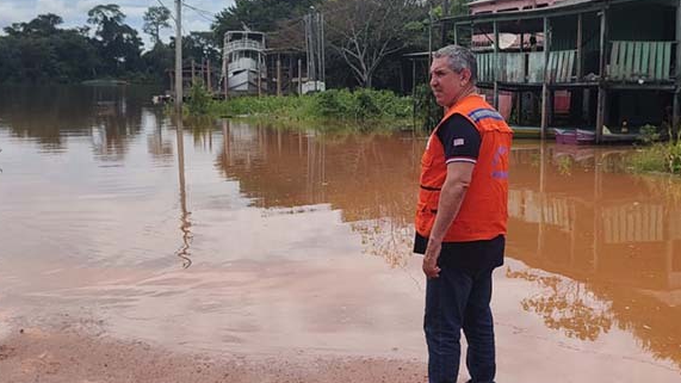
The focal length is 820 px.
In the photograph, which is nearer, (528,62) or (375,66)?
(528,62)

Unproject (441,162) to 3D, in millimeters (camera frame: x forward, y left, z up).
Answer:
(3814, -478, 135)

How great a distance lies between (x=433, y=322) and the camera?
3.94 m

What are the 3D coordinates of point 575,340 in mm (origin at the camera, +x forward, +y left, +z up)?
(5738, -1677, -1063)

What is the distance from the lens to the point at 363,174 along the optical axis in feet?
53.5

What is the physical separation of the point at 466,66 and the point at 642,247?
5.80 meters

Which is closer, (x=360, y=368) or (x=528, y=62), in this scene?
(x=360, y=368)

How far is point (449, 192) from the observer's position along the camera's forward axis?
368cm

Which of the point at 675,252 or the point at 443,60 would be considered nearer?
the point at 443,60

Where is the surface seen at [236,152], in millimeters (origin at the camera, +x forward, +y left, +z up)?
(22372, 2804, 1072)

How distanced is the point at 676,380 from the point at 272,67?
5159cm

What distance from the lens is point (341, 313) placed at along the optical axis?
654 centimetres

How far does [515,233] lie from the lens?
998 centimetres

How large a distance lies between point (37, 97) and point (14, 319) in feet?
198

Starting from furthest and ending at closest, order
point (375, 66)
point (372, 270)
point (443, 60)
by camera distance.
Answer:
point (375, 66), point (372, 270), point (443, 60)

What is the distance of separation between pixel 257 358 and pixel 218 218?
19.9 feet

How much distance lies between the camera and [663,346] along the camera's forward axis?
556cm

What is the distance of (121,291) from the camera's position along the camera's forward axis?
742 cm

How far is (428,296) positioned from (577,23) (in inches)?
820

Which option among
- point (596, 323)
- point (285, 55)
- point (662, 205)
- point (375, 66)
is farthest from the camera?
point (285, 55)

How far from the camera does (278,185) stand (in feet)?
48.9

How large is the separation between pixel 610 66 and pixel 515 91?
5.61 meters

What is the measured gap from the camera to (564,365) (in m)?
5.21
